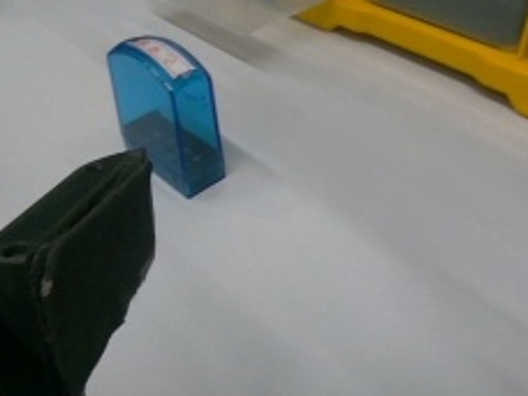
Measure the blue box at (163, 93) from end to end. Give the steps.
Real size: about 6.5 cm
Edge pixels: (153, 38), (181, 193)
Size in pixels = sqrt((181 - 153)^2 + (193 - 38)^2) = 158 px
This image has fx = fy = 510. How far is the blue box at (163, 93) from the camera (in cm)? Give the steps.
Depth = focal length * real size / size in pixels = 510 * 6.5 / 158 = 21.0 cm
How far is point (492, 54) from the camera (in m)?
0.277
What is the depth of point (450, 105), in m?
0.280
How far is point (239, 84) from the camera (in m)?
0.292
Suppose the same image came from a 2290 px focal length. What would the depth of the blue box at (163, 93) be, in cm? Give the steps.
Depth = focal length * real size / size in pixels = 2290 * 6.5 / 158 = 94.2 cm
